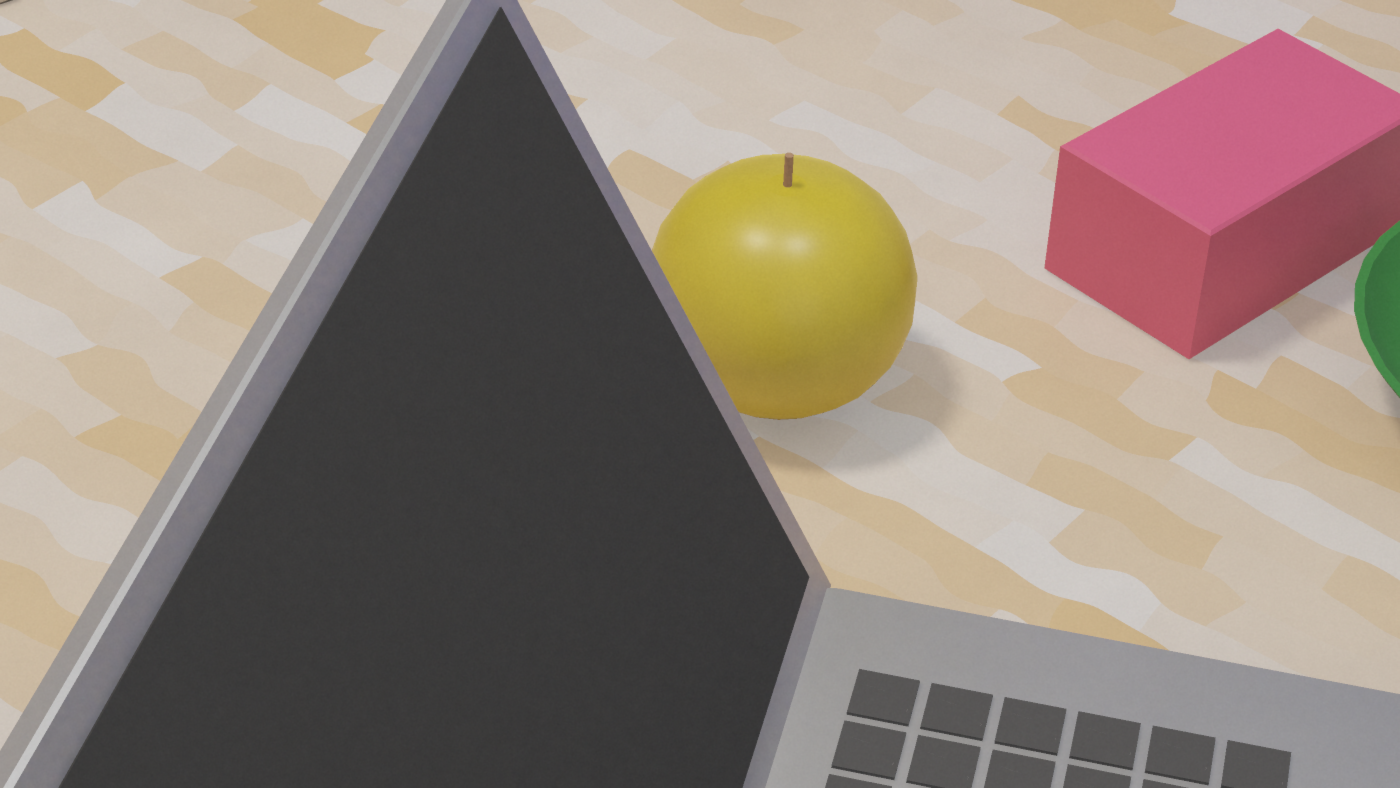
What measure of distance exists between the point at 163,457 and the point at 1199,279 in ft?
1.000

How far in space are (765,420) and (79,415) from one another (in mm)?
198

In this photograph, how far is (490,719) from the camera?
0.608 m

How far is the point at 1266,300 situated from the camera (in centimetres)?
88.5

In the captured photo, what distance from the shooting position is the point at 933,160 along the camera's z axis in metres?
0.948

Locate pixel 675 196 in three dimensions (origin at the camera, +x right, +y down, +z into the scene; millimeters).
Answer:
(-8, -63, 928)

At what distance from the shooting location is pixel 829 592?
2.531 ft

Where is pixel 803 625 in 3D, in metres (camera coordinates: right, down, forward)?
(0.027, 0.060, 0.755)

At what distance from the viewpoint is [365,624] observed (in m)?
0.574

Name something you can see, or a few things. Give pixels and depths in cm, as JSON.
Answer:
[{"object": "block", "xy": [1227, 191], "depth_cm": 85.6}]

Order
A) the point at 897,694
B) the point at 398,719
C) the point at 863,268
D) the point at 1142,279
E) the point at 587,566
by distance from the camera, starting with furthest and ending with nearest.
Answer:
the point at 1142,279
the point at 863,268
the point at 897,694
the point at 587,566
the point at 398,719

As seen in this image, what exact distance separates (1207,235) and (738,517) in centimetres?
19.2

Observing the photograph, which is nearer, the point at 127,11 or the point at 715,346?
the point at 715,346

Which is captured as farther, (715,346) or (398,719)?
(715,346)

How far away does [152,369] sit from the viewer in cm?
85.4

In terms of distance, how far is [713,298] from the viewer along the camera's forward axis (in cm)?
80.2

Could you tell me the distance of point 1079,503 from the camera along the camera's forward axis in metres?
0.820

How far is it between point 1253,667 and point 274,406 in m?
0.305
